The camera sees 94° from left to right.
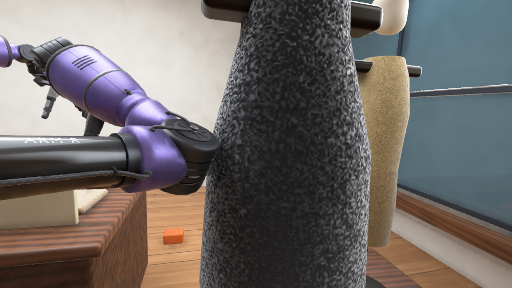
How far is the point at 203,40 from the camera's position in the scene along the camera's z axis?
3652 mm

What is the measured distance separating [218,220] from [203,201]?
9.707 ft

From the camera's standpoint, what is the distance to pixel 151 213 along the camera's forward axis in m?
2.883

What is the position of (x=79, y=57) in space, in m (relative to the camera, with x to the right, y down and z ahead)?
(-0.393, -0.192, 0.531)

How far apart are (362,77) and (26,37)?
13.660ft

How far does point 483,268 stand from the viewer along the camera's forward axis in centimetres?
183.7

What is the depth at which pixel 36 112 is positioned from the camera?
3.271m

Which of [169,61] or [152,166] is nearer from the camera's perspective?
[152,166]

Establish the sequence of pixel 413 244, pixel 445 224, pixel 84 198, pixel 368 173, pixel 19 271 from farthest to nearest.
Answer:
pixel 413 244 > pixel 445 224 > pixel 84 198 > pixel 19 271 > pixel 368 173

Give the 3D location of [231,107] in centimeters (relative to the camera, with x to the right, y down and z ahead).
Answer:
(-5.1, -7.6, 49.9)

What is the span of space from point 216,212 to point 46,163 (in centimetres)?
30.9

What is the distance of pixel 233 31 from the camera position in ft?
12.264

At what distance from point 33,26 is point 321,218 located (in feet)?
14.391

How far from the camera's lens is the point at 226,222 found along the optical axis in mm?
485

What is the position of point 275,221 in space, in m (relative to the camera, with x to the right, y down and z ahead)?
(0.036, 0.142, 0.438)

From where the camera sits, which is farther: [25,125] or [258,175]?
[25,125]

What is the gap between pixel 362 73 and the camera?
1.219 metres

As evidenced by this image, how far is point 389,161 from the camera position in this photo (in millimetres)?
1196

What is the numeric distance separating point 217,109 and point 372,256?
287.7cm

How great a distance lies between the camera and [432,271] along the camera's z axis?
6.597ft

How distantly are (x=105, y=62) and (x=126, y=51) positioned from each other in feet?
11.309

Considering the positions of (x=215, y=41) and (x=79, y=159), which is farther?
(x=215, y=41)

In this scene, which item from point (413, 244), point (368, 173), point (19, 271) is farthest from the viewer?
point (413, 244)
